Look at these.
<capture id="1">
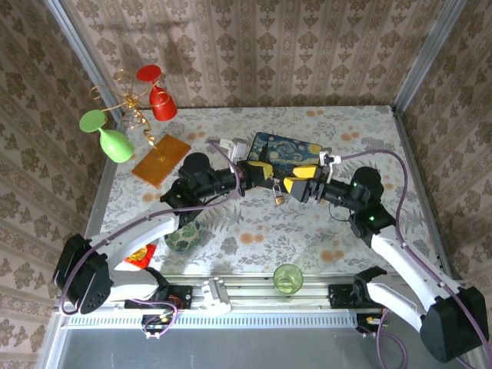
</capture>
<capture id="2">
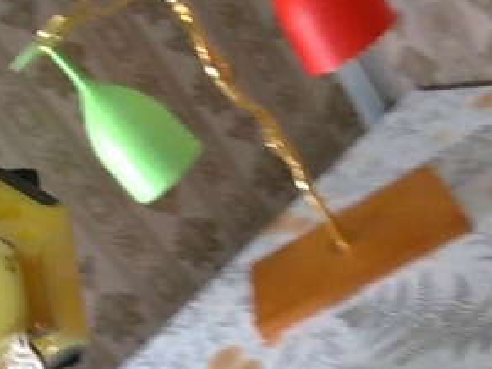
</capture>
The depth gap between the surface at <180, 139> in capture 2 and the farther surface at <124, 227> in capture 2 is 0.197 meters.
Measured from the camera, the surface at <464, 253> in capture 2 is 0.565 meters away.
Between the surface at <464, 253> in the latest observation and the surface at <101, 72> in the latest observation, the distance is 0.457 meters.
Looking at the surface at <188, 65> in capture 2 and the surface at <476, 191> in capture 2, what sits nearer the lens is the surface at <476, 191> in capture 2.
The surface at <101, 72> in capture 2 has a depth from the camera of 0.788 meters.
